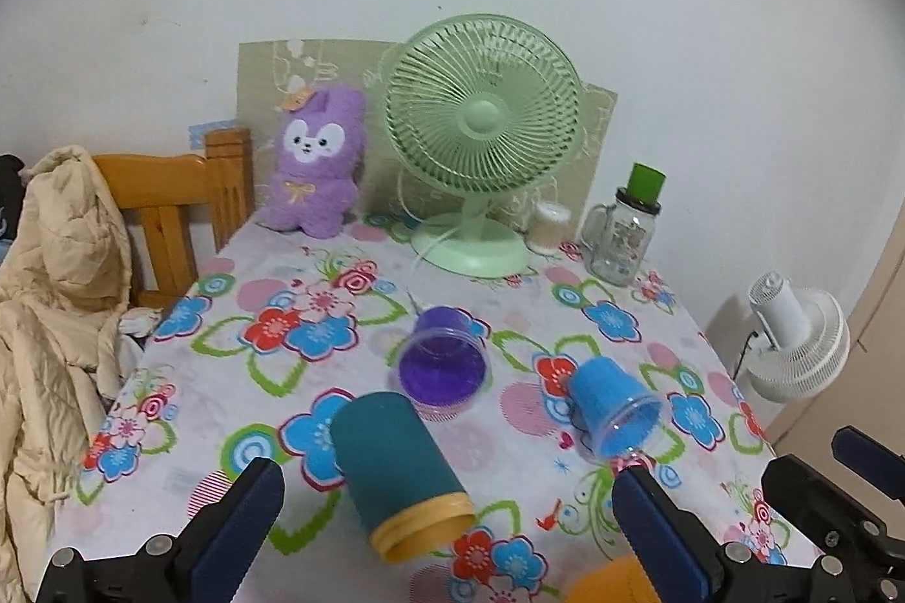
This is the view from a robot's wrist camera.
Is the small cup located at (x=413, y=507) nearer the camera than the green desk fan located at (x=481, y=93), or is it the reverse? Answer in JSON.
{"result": "small cup"}
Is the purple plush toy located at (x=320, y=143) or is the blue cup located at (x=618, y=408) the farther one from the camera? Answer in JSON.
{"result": "purple plush toy"}
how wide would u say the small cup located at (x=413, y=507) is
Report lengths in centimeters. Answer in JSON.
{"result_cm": 6}
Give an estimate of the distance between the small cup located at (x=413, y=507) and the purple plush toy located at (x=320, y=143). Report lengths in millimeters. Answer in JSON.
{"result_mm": 478}
